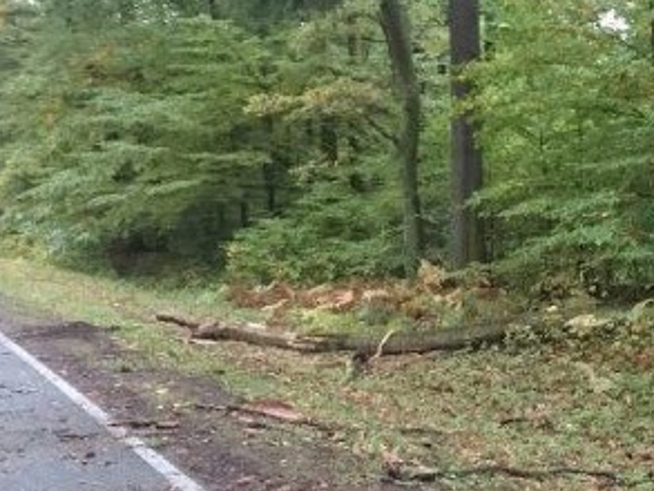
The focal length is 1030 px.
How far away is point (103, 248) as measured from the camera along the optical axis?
26859mm

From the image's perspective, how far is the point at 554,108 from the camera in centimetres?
1365

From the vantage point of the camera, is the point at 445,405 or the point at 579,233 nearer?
the point at 445,405

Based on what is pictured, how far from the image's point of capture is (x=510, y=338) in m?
12.0

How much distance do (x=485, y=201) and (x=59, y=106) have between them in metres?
12.3

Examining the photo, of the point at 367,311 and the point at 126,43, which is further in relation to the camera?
the point at 126,43

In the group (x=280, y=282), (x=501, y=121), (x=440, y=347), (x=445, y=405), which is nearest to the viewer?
(x=445, y=405)

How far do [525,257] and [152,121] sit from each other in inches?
380

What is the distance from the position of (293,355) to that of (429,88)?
7677mm

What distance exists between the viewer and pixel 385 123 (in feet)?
60.1

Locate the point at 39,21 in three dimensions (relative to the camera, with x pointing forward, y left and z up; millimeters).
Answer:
(27244, 6838, 5403)

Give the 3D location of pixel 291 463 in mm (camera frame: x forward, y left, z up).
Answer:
(7294, 238, -1541)

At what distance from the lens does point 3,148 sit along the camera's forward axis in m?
29.7

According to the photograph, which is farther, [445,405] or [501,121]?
[501,121]

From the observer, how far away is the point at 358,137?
20.5 metres

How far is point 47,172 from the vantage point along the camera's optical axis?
25140mm

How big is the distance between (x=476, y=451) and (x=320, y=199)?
1265 centimetres

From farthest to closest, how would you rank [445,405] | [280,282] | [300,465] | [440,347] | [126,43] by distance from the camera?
1. [126,43]
2. [280,282]
3. [440,347]
4. [445,405]
5. [300,465]

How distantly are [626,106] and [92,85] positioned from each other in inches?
538

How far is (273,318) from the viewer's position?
15416mm

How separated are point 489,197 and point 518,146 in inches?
40.7

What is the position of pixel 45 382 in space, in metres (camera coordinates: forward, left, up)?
(10.76, 2.73, -1.39)

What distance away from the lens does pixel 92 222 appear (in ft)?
78.2
